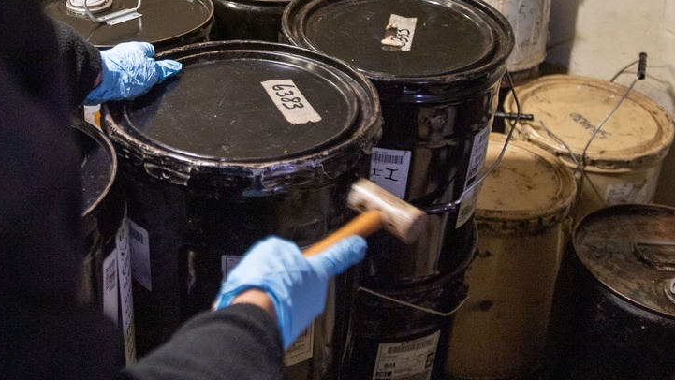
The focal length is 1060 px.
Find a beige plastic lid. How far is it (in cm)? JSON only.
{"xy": [581, 118], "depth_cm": 173.2}
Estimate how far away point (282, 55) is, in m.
1.201
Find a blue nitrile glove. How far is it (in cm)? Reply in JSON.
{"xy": [291, 279], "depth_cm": 93.8}
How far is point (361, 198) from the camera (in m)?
1.040
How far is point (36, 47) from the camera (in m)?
0.745
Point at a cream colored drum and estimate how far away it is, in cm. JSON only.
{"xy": [511, 266], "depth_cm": 152.9}
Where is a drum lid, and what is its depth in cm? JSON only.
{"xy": [244, 107], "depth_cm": 110.5}
